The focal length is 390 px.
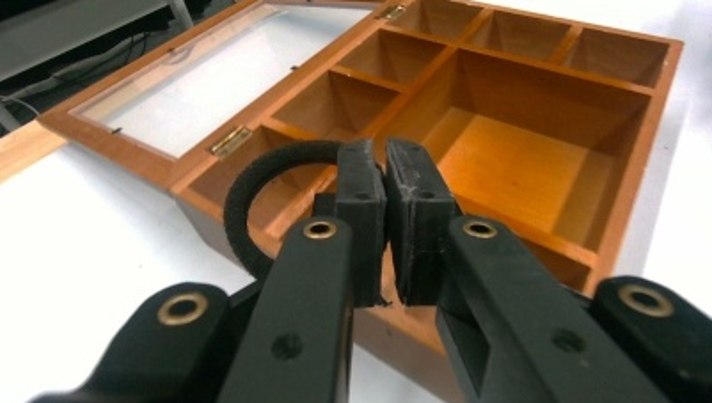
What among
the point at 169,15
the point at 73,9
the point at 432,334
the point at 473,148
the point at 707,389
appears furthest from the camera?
the point at 169,15

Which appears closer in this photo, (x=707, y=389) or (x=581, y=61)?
(x=707, y=389)

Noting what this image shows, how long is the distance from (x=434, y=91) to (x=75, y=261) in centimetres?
24.8

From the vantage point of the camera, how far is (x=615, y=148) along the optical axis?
246 millimetres

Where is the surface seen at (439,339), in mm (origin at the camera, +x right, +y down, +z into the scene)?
(30, 50, 138)

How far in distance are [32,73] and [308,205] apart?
1972mm

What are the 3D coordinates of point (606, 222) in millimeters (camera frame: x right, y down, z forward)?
(109, 9, 166)

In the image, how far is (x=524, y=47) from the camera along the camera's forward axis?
29.6 cm

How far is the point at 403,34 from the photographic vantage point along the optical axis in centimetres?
27.9

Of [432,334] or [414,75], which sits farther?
[414,75]

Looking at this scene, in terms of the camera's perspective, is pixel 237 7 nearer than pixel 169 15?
Yes

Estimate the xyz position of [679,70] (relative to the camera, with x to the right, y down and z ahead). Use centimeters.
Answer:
(26.9, -11.0, 31.5)

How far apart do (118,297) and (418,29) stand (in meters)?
0.297

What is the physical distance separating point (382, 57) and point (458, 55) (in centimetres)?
6.2

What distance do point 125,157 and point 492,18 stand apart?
0.279m

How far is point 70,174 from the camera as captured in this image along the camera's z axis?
0.285m

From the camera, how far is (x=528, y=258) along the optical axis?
6.9cm

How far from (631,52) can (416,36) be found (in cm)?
14.6

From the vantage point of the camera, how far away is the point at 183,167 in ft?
0.696

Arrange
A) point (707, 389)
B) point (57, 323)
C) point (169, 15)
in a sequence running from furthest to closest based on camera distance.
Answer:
point (169, 15) → point (57, 323) → point (707, 389)

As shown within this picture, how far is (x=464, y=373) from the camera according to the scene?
0.245 ft

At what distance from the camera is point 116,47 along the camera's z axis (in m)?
1.750

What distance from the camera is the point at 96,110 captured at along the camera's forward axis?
314 mm
